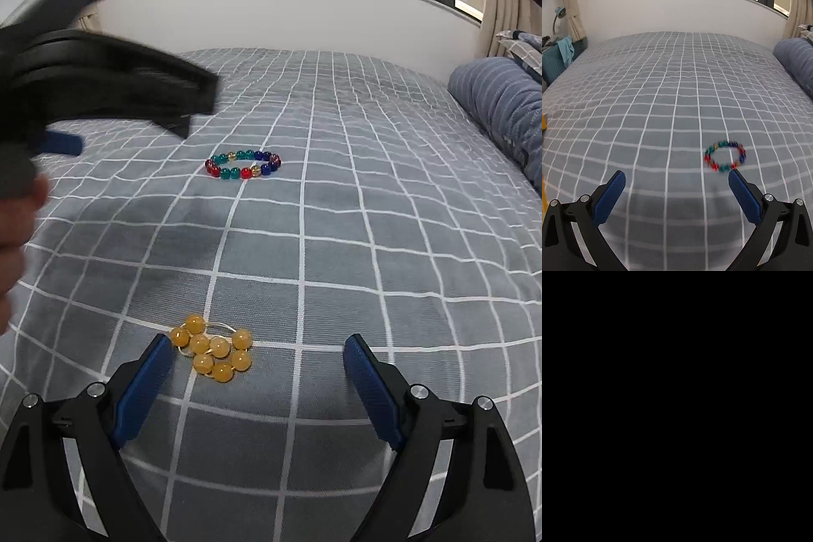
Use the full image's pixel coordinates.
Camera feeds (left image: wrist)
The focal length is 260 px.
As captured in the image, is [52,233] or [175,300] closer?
[175,300]

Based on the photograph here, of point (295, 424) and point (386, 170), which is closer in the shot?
point (295, 424)

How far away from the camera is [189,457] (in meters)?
0.09

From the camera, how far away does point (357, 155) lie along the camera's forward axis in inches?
10.08

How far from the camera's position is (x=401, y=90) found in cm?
55.4

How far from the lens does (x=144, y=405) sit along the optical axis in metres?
0.07

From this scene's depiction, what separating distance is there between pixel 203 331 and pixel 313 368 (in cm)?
5.7

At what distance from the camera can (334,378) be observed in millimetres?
112

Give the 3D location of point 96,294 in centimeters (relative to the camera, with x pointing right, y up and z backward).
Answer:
(-11.0, -1.5, -13.4)

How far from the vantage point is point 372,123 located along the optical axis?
1.158 ft

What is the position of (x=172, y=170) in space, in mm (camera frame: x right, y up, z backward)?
(-95, 97, -223)

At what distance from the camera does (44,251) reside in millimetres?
155

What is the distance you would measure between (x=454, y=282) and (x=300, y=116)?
32.6 cm

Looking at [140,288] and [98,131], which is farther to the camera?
[98,131]

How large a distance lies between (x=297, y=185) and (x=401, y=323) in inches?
5.38

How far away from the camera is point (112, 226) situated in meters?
0.17

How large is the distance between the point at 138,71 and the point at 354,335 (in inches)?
5.66
